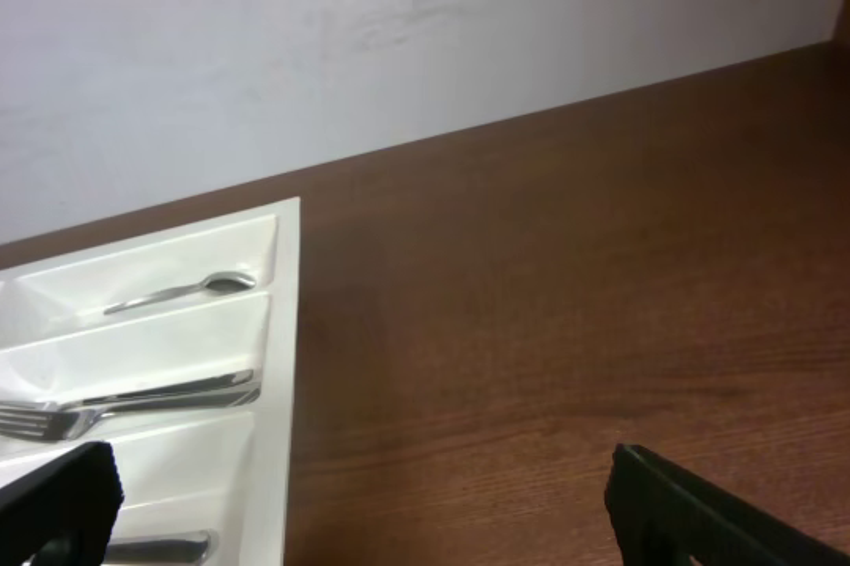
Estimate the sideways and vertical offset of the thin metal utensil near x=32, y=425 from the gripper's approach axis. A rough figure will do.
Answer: 226 millimetres left and 164 millimetres down
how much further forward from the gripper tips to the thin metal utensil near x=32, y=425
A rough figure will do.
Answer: 203 millimetres
